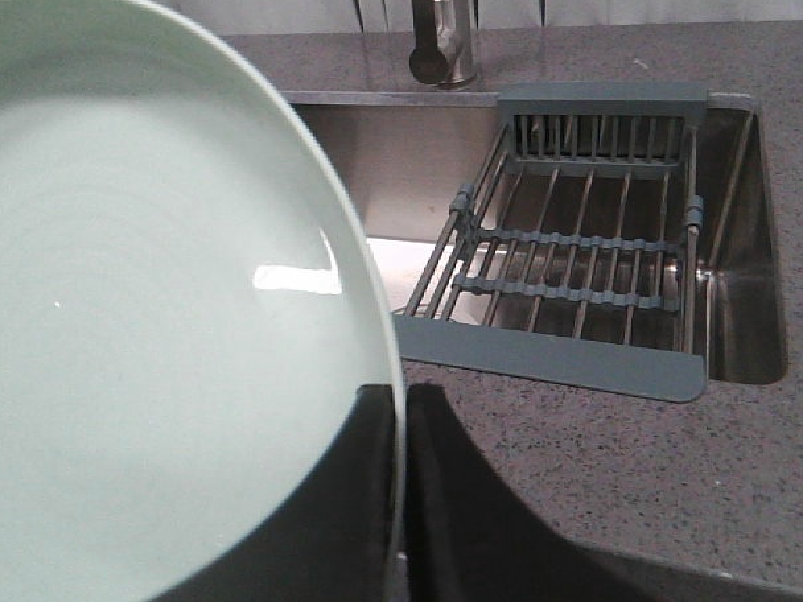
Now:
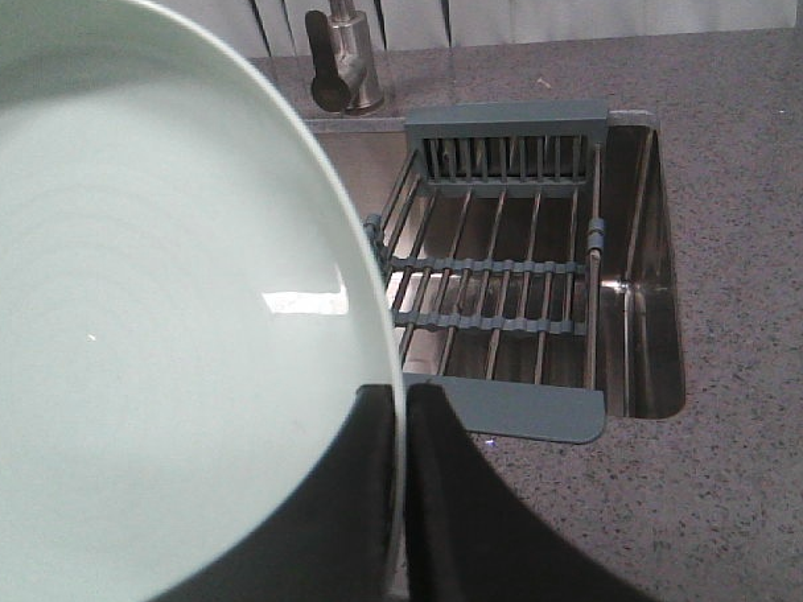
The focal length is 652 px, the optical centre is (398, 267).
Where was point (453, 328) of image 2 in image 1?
[540, 297]
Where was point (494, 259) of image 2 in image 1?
[582, 235]
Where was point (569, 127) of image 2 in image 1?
[666, 108]
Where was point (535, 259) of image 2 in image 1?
[624, 237]
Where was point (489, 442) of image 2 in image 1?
[588, 396]
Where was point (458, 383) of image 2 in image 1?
[556, 340]
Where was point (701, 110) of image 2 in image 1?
out of view
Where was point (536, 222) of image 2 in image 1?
[625, 201]
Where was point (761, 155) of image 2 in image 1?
out of view
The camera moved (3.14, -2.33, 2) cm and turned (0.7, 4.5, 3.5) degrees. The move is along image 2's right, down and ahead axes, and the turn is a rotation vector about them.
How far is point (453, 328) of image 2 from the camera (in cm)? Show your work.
Match in image 1: (540, 297)
Lens distortion: small
Corrected for the turn = (540, 297) rotated by (-0.7, -4.5, -3.5) degrees = (489, 297)
Disparity in x = 489 - 453 = 36 px
Pixels from centre = 489 - 398 = 91 px
Depth = (focal length · move right - pixels from centre · move ahead) / disparity = (652 · 3.14 - 91 · 2) / 36 = (2047.28 - 182) / 36 = 1865.28 / 36 = 51.8 cm
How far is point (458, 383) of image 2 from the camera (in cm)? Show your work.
Match in image 1: (556, 340)
Lens distortion: small
Corrected for the turn = (556, 340) rotated by (-0.7, -4.5, -3.5) degrees = (507, 339)
Disparity in x = 507 - 458 = 49 px
Pixels from centre = 507 - 398 = 109 px
Depth = (focal length · move right - pixels from centre · move ahead) / disparity = (652 · 3.14 - 109 · 2) / 49 = (2047.28 - 218) / 49 = 1829.28 / 49 = 37.3 cm
